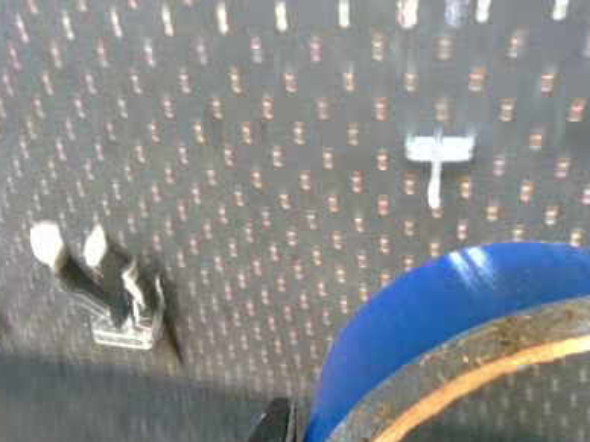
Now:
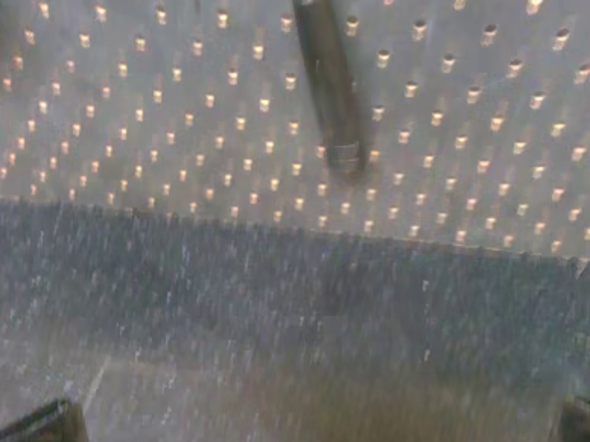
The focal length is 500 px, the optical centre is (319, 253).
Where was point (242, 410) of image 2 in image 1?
out of view
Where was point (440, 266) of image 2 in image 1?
out of view
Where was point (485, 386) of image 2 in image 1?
out of view
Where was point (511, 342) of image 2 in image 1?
out of view
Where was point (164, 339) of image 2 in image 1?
out of view
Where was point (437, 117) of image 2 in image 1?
out of view
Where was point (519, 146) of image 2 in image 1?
out of view
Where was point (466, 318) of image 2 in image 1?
out of view
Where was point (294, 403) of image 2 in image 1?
out of view
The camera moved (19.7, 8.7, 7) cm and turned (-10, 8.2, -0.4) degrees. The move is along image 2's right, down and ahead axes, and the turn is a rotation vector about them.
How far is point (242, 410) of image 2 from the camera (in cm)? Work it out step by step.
Same point in image 1: out of view, so can't triangulate
Depth ≈ 24.6 cm
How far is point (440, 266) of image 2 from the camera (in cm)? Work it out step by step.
Same point in image 1: out of view, so can't triangulate
Depth ≈ 28.4 cm
